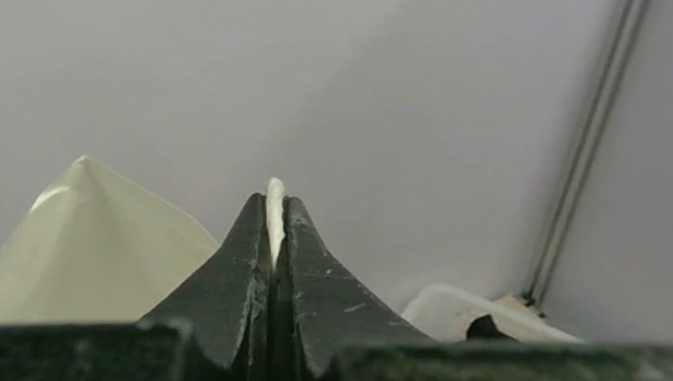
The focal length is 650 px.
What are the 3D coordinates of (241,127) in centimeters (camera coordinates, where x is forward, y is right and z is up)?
(65.8, -9.8, 6.5)

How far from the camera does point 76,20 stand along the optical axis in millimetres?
502

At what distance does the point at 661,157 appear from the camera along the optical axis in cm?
97.1

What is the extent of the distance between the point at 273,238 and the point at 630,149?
100.0 cm

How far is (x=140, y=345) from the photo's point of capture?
34mm

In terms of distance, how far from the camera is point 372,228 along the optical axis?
34.13 inches

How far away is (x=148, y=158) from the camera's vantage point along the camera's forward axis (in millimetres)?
610

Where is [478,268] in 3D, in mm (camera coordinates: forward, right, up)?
(1075, 222, -122)

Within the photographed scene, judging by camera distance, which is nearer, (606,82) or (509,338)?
(509,338)

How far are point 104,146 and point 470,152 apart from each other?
0.520 meters

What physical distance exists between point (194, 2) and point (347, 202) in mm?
341

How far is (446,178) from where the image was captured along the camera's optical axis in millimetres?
908

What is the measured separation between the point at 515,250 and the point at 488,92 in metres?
0.344

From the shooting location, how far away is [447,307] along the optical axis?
981 millimetres

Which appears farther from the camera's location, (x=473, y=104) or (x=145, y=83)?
(x=473, y=104)

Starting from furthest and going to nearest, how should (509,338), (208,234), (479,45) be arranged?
(509,338) > (479,45) > (208,234)

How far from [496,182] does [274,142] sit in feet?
1.384

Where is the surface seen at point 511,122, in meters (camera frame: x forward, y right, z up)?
(0.937, 0.243, 0.097)

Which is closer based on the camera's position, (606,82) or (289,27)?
(289,27)

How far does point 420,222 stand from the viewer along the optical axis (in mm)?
922

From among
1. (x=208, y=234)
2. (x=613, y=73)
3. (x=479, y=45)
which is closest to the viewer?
(x=208, y=234)

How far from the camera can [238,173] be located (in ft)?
2.253

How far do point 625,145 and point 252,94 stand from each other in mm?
632
